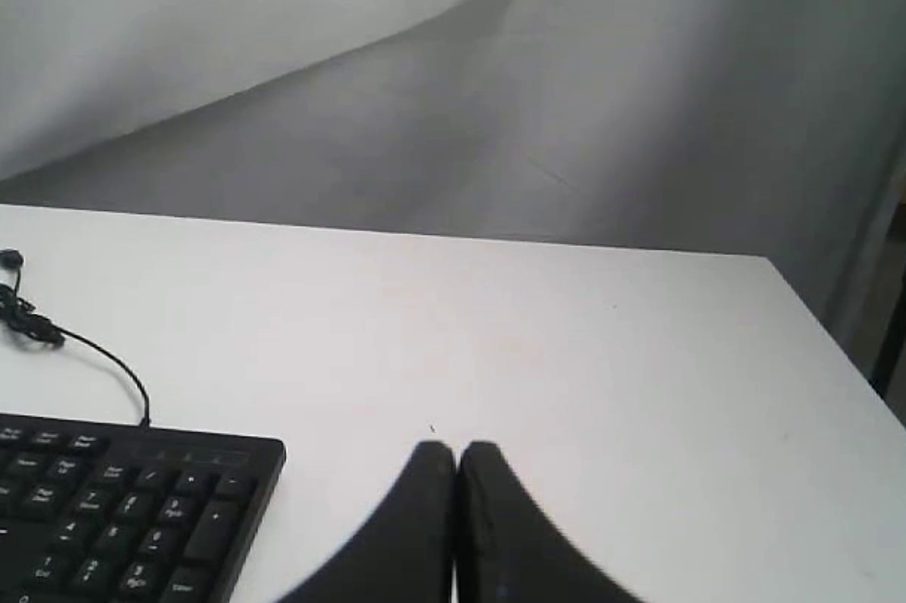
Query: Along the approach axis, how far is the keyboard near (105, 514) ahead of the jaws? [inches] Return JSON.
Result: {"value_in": 7.2}
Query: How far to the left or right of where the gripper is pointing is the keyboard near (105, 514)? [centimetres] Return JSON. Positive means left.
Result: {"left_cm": 15.3}
